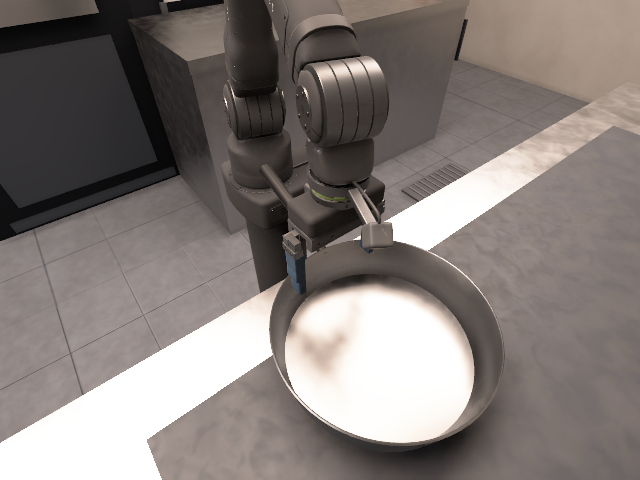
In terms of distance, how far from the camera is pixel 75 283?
5.677 feet

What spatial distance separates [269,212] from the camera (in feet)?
2.77

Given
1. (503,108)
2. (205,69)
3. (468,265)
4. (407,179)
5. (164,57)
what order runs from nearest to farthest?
(468,265)
(205,69)
(164,57)
(407,179)
(503,108)

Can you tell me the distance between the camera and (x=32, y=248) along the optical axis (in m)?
1.90

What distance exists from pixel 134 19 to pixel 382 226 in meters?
1.98

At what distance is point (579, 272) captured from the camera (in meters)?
0.58

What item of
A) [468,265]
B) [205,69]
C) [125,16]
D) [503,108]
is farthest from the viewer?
[503,108]

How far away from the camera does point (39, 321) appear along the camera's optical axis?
1.58 metres

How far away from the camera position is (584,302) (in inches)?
21.18

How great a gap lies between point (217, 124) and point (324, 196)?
1328 mm

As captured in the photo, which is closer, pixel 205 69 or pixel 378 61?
pixel 205 69

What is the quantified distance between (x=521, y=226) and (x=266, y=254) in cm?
64.0

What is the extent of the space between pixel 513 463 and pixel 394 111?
212.6cm

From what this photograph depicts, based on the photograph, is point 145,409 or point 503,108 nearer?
point 145,409

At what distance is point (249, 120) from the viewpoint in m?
0.74

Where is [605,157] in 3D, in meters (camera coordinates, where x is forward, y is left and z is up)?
(0.818, -0.650, 0.188)

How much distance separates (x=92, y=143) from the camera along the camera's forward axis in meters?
1.93

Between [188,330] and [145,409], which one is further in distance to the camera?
[188,330]

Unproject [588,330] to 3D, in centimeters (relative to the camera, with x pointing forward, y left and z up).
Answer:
(50.5, -37.7, -12.7)

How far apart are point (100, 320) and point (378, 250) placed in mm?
1519

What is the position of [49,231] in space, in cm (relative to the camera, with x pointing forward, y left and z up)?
(198.6, 149.5, 4.7)

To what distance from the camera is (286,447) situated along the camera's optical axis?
40.1 cm

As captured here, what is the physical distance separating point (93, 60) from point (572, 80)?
362.4 cm
